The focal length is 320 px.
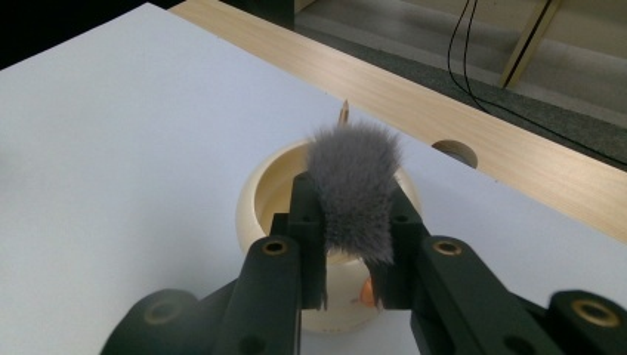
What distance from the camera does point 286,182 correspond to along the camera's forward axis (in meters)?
0.198

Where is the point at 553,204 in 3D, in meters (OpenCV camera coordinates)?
(0.224, 0.026, 0.296)

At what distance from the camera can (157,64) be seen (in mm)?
429

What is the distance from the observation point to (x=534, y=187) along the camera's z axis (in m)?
0.309

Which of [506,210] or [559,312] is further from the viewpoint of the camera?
[506,210]

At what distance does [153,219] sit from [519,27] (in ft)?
4.596

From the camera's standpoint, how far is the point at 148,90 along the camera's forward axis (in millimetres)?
395

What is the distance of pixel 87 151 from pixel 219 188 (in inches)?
6.31

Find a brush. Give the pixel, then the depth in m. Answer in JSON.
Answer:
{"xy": [355, 184], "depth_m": 0.084}

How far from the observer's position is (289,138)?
33.5 centimetres

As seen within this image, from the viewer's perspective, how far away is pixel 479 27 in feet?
4.965

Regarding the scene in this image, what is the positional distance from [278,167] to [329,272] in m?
0.071

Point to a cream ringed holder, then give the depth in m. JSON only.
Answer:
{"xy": [269, 200], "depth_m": 0.192}

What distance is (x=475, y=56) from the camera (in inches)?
57.71

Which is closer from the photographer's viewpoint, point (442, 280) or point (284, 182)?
point (442, 280)

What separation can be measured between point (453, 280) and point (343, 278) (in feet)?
0.310

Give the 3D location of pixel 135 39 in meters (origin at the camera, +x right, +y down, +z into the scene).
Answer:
(-0.262, -0.202, 0.469)

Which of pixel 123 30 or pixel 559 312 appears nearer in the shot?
pixel 559 312

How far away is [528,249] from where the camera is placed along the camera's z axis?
25.0 cm
